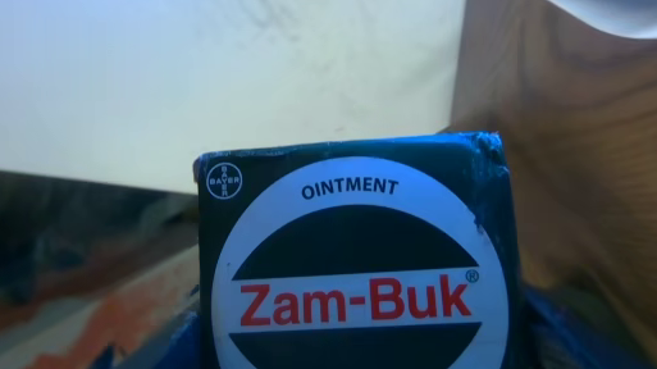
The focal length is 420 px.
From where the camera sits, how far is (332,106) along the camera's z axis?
456mm

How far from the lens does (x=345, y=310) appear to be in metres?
0.08

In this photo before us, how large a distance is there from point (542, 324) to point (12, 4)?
22.9 centimetres

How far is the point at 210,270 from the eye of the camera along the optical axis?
81 millimetres

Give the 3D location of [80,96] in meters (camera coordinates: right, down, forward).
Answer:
(-0.148, -0.053, 0.252)

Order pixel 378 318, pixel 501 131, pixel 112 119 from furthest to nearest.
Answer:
pixel 501 131 > pixel 112 119 > pixel 378 318

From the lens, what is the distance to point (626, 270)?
32.7cm

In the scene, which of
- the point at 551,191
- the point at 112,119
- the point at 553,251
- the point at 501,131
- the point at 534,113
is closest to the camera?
the point at 112,119

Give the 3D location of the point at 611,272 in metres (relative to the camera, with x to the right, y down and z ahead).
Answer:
(0.255, 0.079, 0.362)

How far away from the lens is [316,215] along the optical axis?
0.08 meters

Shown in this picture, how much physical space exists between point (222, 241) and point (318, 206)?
0.02m

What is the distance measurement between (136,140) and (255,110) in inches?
3.99

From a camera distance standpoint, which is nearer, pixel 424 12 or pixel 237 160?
pixel 237 160

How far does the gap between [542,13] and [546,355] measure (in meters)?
0.23

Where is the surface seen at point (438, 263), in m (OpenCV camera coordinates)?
(0.020, 0.014, 0.076)

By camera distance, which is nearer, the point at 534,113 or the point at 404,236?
the point at 404,236

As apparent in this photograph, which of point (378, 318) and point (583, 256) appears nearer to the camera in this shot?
point (378, 318)

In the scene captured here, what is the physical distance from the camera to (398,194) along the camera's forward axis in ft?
0.26

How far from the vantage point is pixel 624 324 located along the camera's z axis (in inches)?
16.11

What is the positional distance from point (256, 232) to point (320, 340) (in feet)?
0.07

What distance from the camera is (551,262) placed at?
568mm

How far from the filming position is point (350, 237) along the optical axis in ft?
0.26

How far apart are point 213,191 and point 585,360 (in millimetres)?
69
